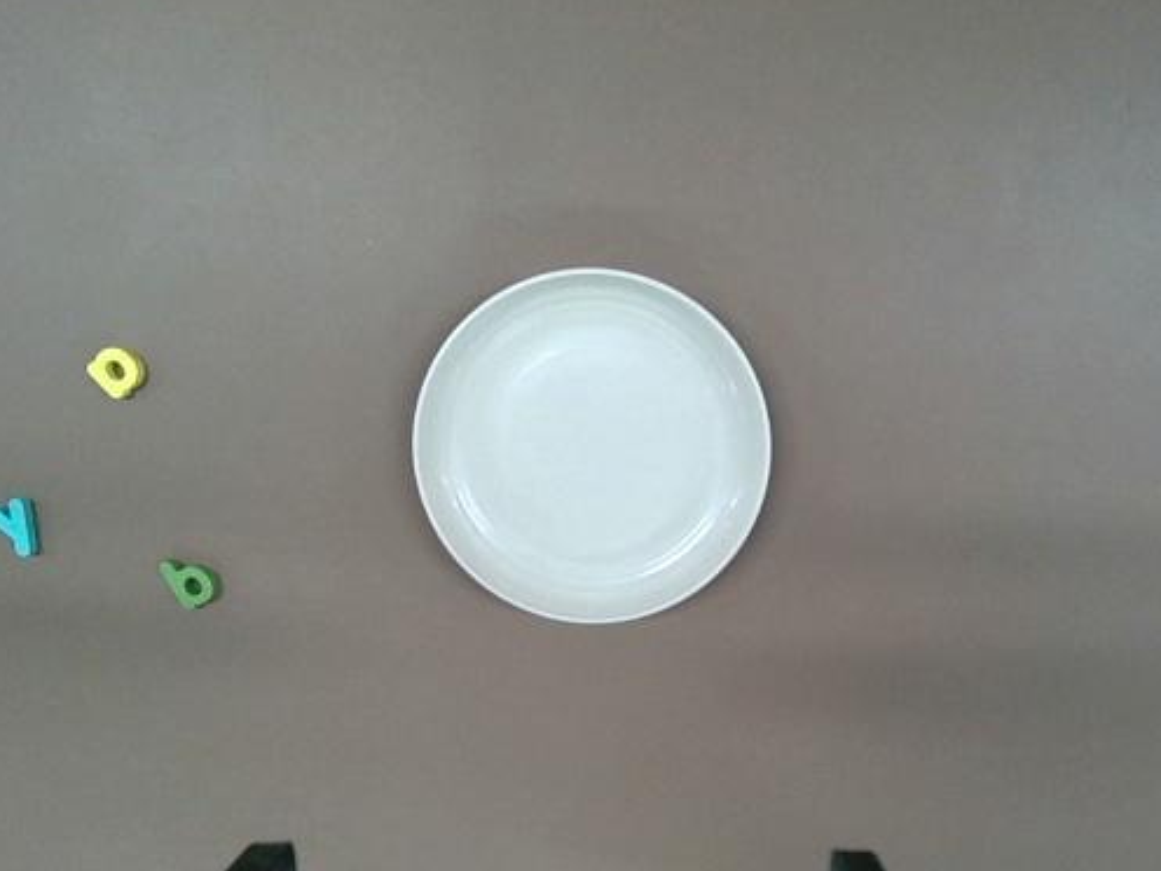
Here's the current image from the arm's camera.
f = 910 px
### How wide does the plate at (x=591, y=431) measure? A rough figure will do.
20 cm.

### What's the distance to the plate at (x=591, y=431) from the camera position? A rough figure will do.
52 cm.

